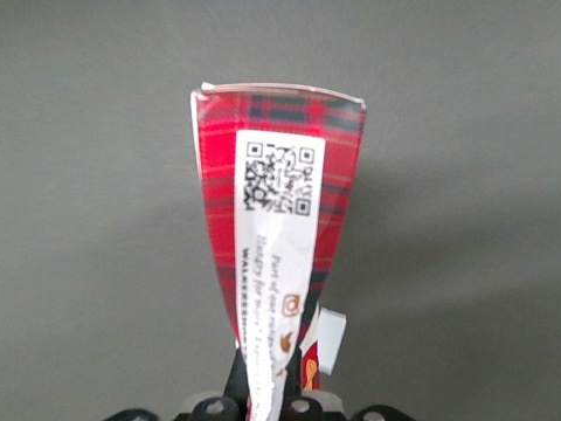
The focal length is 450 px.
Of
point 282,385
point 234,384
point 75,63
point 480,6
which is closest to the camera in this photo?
point 282,385

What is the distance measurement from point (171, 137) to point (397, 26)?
14.7cm

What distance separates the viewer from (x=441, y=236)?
26.3 cm

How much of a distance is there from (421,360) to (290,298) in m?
0.197

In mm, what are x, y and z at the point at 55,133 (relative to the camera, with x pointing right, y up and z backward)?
(-137, 47, -283)

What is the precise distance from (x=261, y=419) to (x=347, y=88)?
0.204 m

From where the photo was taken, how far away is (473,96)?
257mm

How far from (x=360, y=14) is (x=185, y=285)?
19.1 centimetres

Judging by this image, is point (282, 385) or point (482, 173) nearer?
point (282, 385)

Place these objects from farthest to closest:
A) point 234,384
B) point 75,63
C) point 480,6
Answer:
point 75,63 > point 480,6 > point 234,384

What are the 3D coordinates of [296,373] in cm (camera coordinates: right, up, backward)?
(0.4, -4.5, -12.4)

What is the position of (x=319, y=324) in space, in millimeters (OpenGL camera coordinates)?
(24, -69, -273)

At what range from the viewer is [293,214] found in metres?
0.102

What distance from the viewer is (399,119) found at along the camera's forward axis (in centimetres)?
26.2

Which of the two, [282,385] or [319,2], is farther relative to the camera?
[319,2]

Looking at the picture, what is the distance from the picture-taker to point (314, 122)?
0.101m

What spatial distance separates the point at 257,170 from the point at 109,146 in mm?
206

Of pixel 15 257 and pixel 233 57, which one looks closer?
pixel 233 57

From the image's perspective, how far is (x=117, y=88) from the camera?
27.7 centimetres

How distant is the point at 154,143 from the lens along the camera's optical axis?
27.7cm

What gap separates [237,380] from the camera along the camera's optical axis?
0.425ft

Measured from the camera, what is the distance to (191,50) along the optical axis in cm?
27.2
